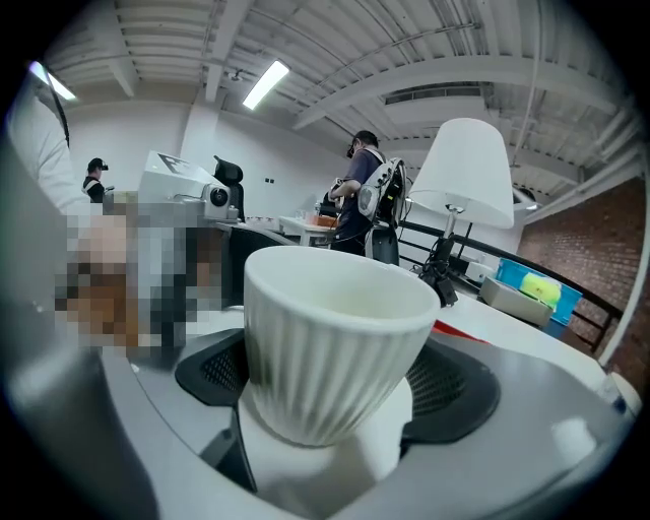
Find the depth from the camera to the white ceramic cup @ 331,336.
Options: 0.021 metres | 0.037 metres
0.037 metres

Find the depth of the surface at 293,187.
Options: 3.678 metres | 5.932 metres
3.678 metres

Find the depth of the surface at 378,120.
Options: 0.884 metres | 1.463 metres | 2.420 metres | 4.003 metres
2.420 metres

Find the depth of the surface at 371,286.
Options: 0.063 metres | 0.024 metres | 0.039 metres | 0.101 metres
0.101 metres

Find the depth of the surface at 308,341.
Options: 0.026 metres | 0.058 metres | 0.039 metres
0.039 metres

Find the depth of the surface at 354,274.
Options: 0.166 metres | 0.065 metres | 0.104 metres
0.104 metres

